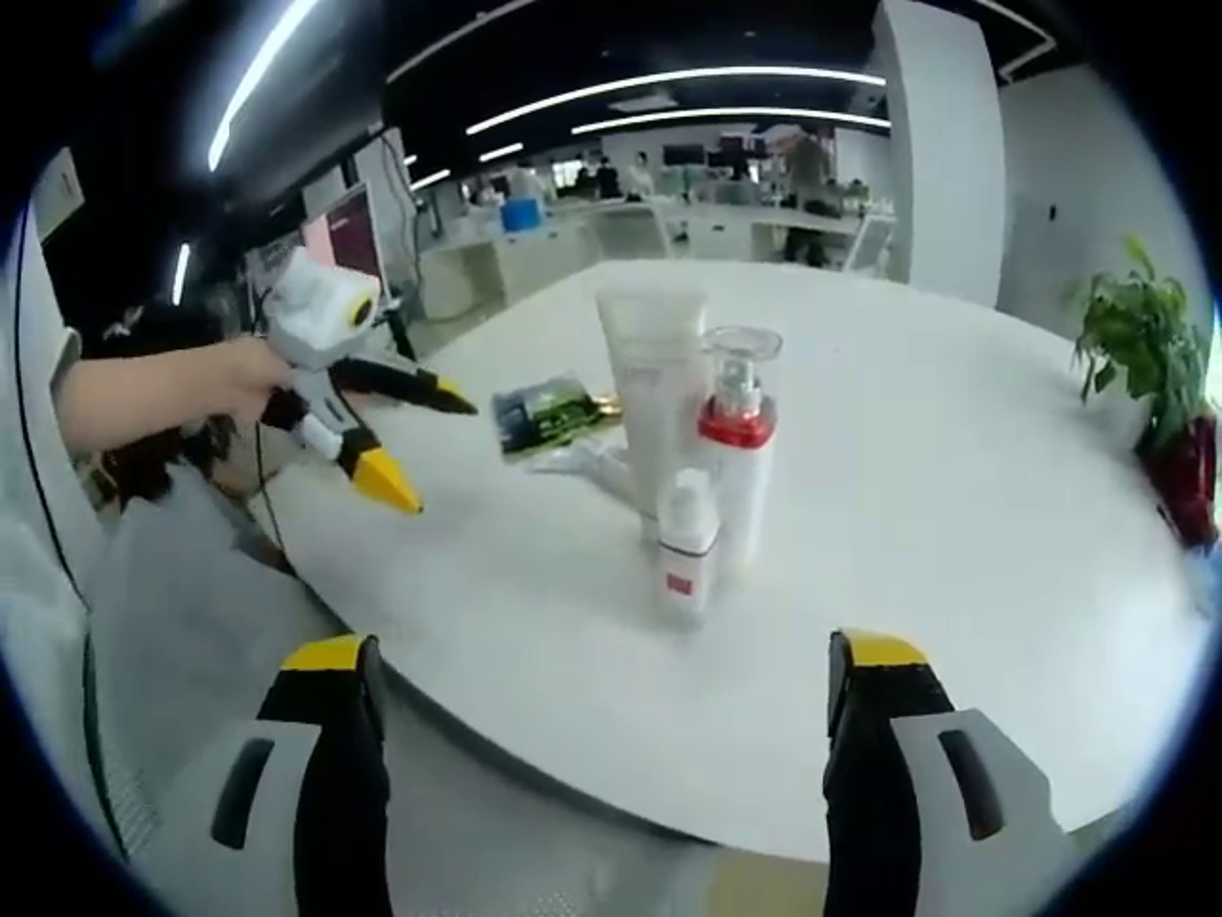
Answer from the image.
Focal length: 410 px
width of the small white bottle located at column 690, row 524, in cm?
2.8
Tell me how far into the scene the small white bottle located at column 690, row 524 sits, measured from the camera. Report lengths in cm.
18.7
